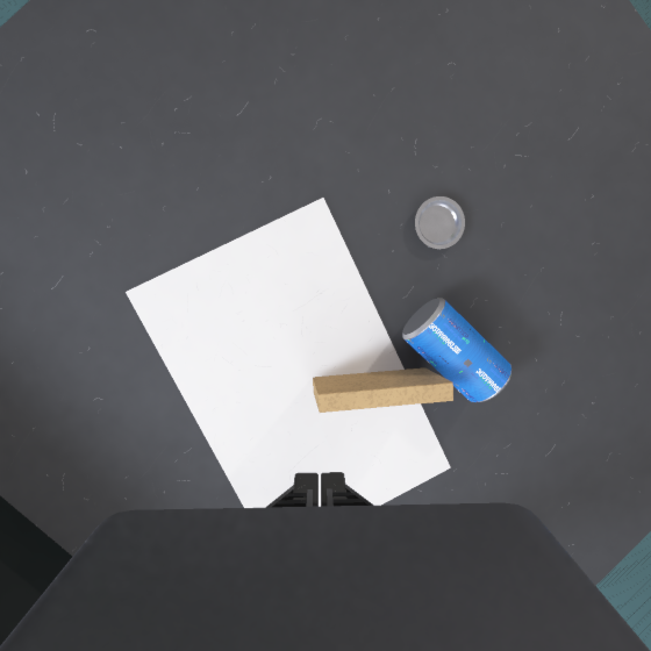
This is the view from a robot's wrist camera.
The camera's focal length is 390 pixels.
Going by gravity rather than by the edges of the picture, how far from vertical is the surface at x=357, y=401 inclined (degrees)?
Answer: 90
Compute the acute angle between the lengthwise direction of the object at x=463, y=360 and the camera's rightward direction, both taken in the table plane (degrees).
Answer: 43
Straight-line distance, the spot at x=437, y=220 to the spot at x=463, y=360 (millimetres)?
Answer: 178
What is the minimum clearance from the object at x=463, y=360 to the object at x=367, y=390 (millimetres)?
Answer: 5
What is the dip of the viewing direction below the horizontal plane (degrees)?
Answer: 83
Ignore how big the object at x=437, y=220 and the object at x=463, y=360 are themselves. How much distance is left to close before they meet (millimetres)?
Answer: 63
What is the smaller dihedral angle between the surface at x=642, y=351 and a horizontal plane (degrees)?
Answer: 0
